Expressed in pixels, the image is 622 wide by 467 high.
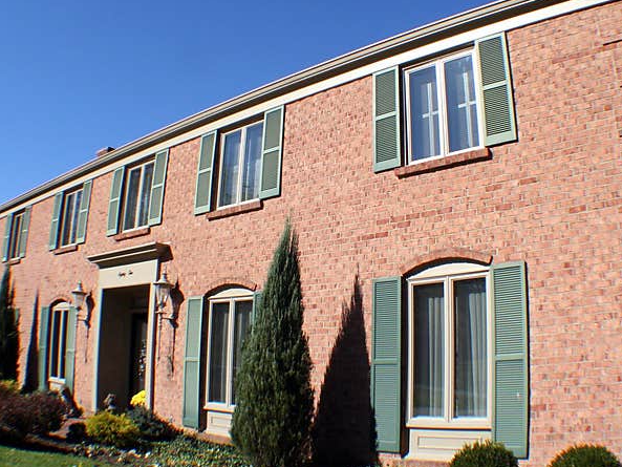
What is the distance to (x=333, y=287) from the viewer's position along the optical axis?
989 centimetres

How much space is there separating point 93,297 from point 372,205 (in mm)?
9048

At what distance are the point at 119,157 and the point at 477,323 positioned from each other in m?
10.9

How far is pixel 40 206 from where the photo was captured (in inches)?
784

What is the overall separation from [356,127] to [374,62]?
1069mm

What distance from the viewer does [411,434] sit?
8.59 m

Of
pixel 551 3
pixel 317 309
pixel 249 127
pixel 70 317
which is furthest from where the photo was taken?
pixel 70 317

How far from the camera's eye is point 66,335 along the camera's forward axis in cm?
1732

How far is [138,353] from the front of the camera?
15.8 meters

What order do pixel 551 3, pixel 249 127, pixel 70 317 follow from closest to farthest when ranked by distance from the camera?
pixel 551 3 < pixel 249 127 < pixel 70 317

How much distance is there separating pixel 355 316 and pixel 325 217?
1701 mm

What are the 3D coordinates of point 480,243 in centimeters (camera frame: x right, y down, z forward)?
(218, 13, 823)

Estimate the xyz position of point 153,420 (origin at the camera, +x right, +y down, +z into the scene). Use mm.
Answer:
(-2976, 3534, 12374)

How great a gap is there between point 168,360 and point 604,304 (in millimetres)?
8671

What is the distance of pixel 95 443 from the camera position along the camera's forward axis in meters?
11.3

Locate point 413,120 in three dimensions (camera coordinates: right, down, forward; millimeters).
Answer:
(1531, -1686, 9547)

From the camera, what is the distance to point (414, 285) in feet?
29.2

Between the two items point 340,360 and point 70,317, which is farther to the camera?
point 70,317

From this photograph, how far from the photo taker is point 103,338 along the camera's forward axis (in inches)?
608

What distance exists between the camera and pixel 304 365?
30.6 ft

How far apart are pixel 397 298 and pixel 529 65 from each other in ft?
11.7

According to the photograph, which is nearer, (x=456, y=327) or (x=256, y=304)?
(x=456, y=327)

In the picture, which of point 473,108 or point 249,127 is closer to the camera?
point 473,108
